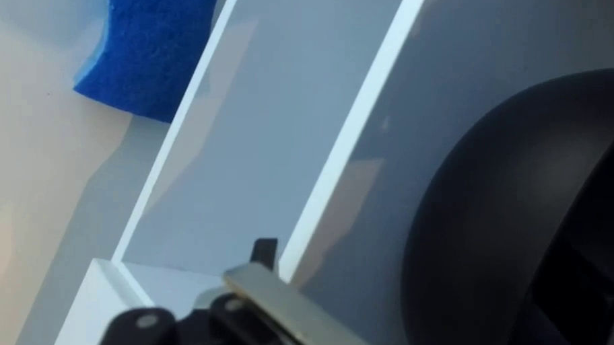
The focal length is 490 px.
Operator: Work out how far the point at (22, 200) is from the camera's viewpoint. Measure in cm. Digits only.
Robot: 28.2
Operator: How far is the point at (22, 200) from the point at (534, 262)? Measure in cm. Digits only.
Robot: 26.7
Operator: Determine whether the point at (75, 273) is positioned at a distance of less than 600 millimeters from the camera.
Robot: yes
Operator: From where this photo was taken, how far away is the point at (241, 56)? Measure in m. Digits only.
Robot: 0.261
